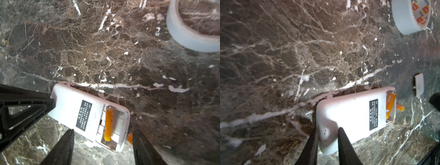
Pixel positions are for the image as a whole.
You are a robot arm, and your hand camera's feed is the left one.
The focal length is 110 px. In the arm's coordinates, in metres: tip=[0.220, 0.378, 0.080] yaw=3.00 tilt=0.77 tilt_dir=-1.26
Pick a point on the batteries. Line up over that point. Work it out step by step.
Batteries: pixel (109, 122)
Spot straight below the gripper: (115, 122)
Offset right in the image ≈ -0.008 m
Offset up in the image ≈ 0.000 m
Image right, in the arm's axes = (cos(yaw), sin(yaw)) = (cos(3.00), sin(3.00)) = (-0.990, 0.141)
Image up, in the arm's axes = (-sin(yaw), cos(yaw)) = (-0.141, -0.990)
Move = offset right · image right + offset up · image up = -0.008 · (-0.990, 0.141) + 0.000 · (-0.141, -0.990) = (0.008, -0.001) m
Goal = tip + move = (0.220, 0.378) + (0.008, -0.001) = (0.228, 0.377) m
Length of the move = √(0.008² + (-0.001)²) = 0.008 m
Lined up before the move (within 0.02 m)? 0.008 < 0.02, so yes
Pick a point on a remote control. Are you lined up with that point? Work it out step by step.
Remote control: pixel (76, 106)
Spot straight below the gripper: (115, 122)
Offset right in the image ≈ -0.058 m
Offset up in the image ≈ 0.018 m
Image right, in the arm's axes = (cos(yaw), sin(yaw)) = (cos(3.00), sin(3.00)) = (-0.990, 0.141)
Image up, in the arm's axes = (-sin(yaw), cos(yaw)) = (-0.141, -0.990)
Move = offset right · image right + offset up · image up = -0.058 · (-0.990, 0.141) + 0.018 · (-0.141, -0.990) = (0.055, -0.026) m
Goal = tip + move = (0.220, 0.378) + (0.055, -0.026) = (0.275, 0.352) m
Length of the move = √(0.055² + (-0.026)²) = 0.061 m
Lined up (within 0.02 m)? 0.061 ≥ 0.02, so no
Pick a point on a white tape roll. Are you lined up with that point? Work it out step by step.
White tape roll: pixel (183, 28)
Spot straight below the gripper: (115, 122)
Offset right in the image ≈ 0.083 m
Offset up in the image ≈ 0.100 m
Image right, in the arm's axes = (cos(yaw), sin(yaw)) = (cos(3.00), sin(3.00)) = (-0.990, 0.141)
Image up, in the arm's axes = (-sin(yaw), cos(yaw)) = (-0.141, -0.990)
Move = offset right · image right + offset up · image up = 0.083 · (-0.990, 0.141) + 0.100 · (-0.141, -0.990) = (-0.096, -0.087) m
Goal = tip + move = (0.220, 0.378) + (-0.096, -0.087) = (0.124, 0.291) m
Length of the move = √((-0.096)² + (-0.087)²) = 0.130 m
Lined up (within 0.02 m)? 0.130 ≥ 0.02, so no
